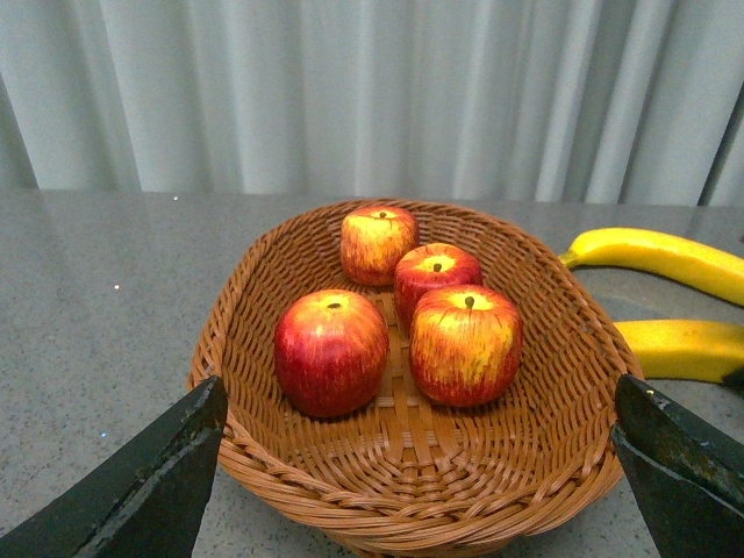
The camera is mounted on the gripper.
Operator: Operator check: the red-and-yellow apple at pixel (331, 343) left or right of TCP?
Robot: left
Operator: What depth would a depth sensor at the camera report for the banana at pixel (675, 349) (cm)? Number only.
Robot: 32.4
Operator: how far ahead along the gripper direction is the red-and-yellow apple at pixel (331, 343)
Report lengths in cm. Number only.
Robot: 12.7
Operator: how far is the banana at pixel (675, 349) off the gripper centerline, left or right (cm)?
Robot: 20.6 to the right
